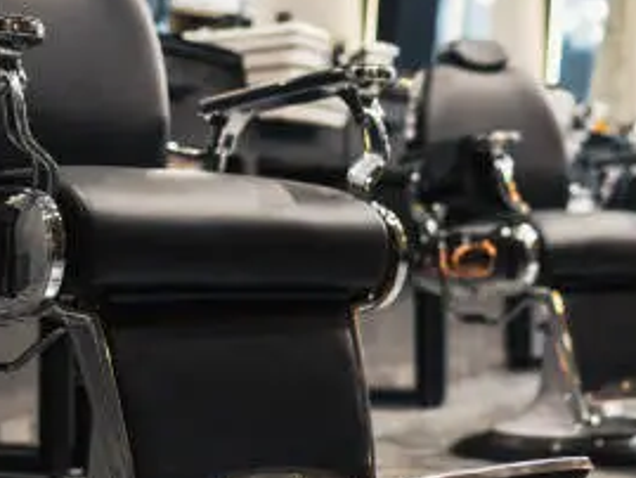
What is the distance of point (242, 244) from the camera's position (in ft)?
5.09

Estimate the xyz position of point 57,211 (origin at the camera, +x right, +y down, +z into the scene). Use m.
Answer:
(-0.28, -0.03, 1.51)

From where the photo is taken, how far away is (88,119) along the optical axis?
2.01 m

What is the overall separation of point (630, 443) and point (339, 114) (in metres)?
1.25

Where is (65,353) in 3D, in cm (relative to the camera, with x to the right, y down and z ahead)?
(-51, 23, 284)

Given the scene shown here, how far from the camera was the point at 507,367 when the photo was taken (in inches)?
224

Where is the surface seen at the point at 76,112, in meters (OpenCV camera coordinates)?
(-0.34, -0.18, 2.01)

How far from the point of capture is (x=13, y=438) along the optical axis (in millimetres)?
3418

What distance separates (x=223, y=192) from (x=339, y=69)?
378mm

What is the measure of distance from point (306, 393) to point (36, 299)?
0.35m

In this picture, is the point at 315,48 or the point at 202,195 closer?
the point at 202,195

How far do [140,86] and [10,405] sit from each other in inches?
62.5

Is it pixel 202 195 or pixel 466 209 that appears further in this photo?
pixel 466 209

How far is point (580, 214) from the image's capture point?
3.05 m

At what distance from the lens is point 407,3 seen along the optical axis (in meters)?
5.14

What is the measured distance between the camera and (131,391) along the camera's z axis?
1.56m

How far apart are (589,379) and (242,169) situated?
1190mm

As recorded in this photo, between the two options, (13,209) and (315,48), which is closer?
(13,209)

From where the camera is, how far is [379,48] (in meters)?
4.20

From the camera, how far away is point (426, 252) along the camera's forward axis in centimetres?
322

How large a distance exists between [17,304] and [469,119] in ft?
6.37

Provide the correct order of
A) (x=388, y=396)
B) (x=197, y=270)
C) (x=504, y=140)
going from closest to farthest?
(x=197, y=270), (x=504, y=140), (x=388, y=396)

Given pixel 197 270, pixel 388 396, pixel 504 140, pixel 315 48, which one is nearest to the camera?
pixel 197 270
